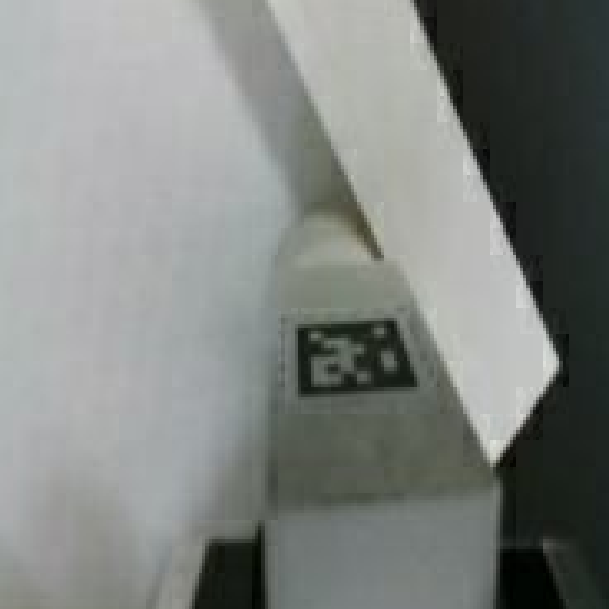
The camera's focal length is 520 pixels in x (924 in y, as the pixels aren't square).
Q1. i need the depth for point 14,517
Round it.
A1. 0.17 m

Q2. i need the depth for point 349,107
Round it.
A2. 0.13 m

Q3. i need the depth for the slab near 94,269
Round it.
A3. 0.16 m

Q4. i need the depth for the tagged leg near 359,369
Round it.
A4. 0.08 m

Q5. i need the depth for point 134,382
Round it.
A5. 0.17 m

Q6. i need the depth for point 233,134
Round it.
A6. 0.16 m

